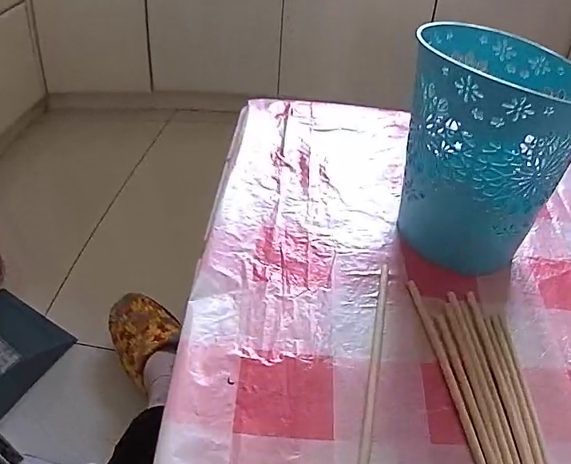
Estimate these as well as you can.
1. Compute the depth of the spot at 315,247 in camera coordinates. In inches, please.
14.5in
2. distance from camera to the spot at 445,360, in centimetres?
29.2cm
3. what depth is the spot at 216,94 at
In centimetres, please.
139.5cm
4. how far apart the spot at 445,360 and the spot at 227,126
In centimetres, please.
119.5cm
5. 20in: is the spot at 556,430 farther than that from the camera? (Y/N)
N
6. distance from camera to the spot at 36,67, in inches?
52.8in
